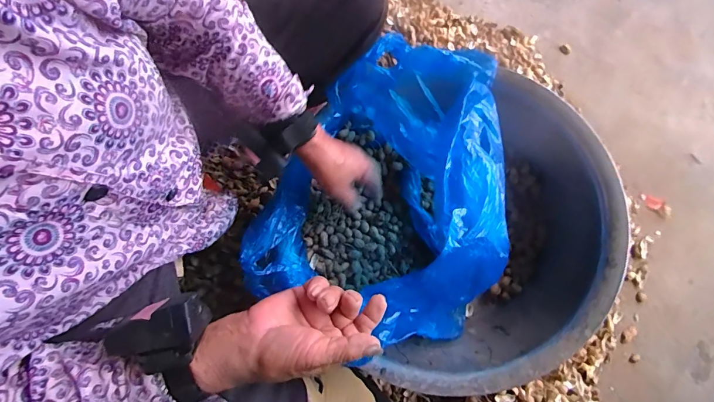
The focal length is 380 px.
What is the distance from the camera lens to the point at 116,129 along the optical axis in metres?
0.26

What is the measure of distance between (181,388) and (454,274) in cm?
28.3

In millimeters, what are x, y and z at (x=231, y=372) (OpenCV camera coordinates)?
(-98, 134, 295)

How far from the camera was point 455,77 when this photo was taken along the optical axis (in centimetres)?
49.4

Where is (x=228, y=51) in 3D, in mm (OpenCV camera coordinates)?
(-119, -139, 352)

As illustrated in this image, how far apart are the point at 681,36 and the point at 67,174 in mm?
1156

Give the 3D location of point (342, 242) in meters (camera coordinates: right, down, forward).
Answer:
(-0.021, 0.061, 0.553)

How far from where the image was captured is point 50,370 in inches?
11.17

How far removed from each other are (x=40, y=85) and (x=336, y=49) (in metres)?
0.32

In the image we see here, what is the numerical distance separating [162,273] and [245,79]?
22.8 centimetres

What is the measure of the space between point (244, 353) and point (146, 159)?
0.565ft

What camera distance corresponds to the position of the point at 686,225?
75.3 centimetres

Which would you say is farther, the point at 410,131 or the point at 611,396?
the point at 611,396

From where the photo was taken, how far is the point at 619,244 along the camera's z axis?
463 mm

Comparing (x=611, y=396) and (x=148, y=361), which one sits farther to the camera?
(x=611, y=396)

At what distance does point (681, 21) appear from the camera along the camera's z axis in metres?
0.86

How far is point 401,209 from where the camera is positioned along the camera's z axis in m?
0.59

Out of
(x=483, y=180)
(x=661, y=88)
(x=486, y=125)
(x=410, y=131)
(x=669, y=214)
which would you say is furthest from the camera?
(x=661, y=88)

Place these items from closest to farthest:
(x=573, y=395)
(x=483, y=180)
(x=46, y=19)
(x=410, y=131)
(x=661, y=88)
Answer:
(x=46, y=19)
(x=483, y=180)
(x=410, y=131)
(x=573, y=395)
(x=661, y=88)

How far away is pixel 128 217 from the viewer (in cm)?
30.3

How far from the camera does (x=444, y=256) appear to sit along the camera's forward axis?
0.40 metres

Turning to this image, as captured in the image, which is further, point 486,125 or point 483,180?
point 486,125

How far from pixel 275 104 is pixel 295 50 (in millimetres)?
107
